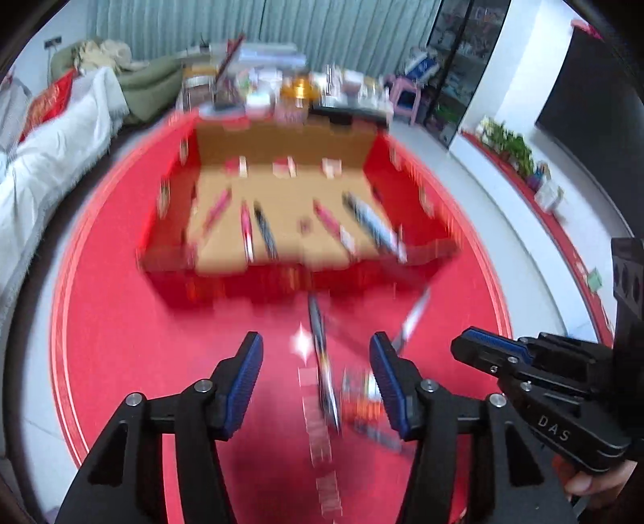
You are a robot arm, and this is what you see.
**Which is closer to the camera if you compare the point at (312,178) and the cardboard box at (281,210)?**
the cardboard box at (281,210)

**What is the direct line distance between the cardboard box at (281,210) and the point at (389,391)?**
~27.3 cm

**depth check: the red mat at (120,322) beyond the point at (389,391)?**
yes

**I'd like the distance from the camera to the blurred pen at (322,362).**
~21.0 cm

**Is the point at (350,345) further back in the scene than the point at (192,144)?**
no

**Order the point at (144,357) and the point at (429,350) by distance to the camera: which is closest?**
the point at (144,357)

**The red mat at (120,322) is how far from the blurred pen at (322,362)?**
~20.8 cm

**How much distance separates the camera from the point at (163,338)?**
~19.6 cm

